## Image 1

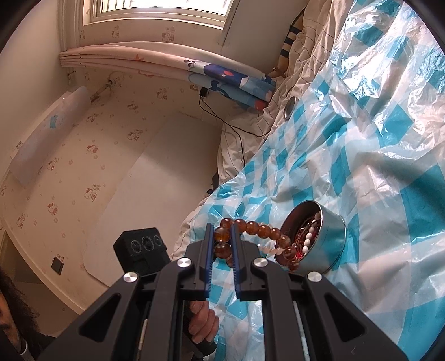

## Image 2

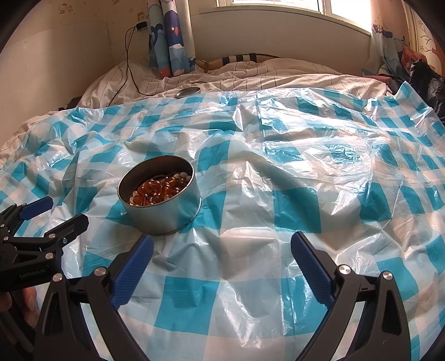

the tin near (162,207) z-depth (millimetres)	164
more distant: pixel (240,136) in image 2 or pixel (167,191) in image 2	pixel (240,136) in image 2
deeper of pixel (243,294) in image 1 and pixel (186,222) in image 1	pixel (186,222) in image 1
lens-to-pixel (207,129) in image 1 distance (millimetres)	1323
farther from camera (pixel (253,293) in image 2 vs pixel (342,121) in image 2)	pixel (342,121) in image 2
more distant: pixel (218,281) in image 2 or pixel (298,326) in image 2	pixel (218,281) in image 2
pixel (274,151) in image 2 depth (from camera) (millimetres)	264
